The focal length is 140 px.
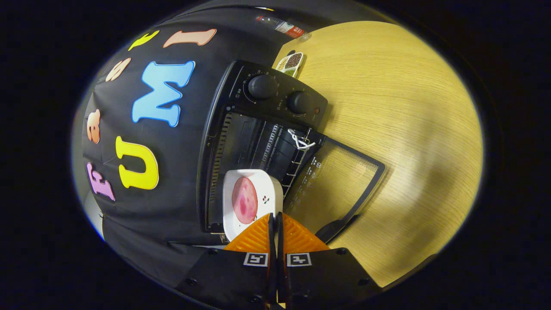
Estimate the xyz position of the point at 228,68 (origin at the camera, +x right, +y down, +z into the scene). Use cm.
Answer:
(-5.9, -12.5, 12.4)

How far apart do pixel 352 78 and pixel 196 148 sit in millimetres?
652

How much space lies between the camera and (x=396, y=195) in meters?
0.128

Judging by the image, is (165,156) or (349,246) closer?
(349,246)

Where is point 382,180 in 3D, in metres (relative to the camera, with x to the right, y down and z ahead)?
(0.138, 0.031, 0.150)

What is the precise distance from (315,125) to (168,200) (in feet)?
2.751

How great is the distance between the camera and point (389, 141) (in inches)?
5.77

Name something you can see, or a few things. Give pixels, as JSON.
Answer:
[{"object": "white square plate", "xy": [269, 185]}, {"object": "black toaster oven", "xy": [241, 142]}, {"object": "pale wooden bench", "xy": [400, 99]}]

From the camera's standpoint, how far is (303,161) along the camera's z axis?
23.1cm

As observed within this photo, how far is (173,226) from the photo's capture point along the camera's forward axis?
63.4cm

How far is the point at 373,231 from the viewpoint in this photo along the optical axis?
0.461 ft

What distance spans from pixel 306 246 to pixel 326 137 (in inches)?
6.43

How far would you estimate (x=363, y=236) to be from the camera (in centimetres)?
15.0

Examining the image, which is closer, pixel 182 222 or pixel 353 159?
pixel 353 159

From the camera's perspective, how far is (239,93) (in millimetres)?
144

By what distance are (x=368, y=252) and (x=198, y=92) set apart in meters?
0.769

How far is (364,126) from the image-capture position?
180 millimetres

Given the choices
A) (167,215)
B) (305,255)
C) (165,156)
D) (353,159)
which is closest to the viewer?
(305,255)
